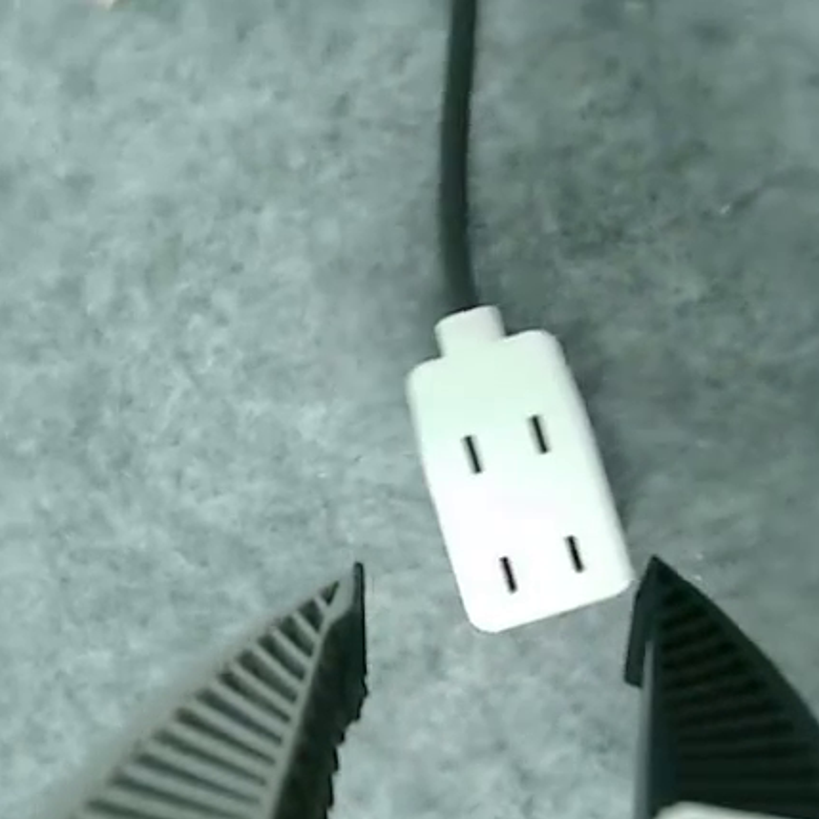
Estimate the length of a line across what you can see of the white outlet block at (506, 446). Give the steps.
True span ≈ 5.4 cm
Opposite edges: (466, 312), (556, 614)
Span in pixels = √((556 − 466)² + (614 − 312)²) = 315 px
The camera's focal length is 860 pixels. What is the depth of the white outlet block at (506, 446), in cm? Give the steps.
Distance = focal length × true span / span in pixels = 860 × 5.4 / 315 = 14.7 cm
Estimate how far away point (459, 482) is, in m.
0.142
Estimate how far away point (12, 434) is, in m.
0.181
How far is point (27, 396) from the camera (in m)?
0.179
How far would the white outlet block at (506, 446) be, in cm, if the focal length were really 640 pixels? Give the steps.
Distance = focal length × true span / span in pixels = 640 × 5.4 / 315 = 11.0 cm
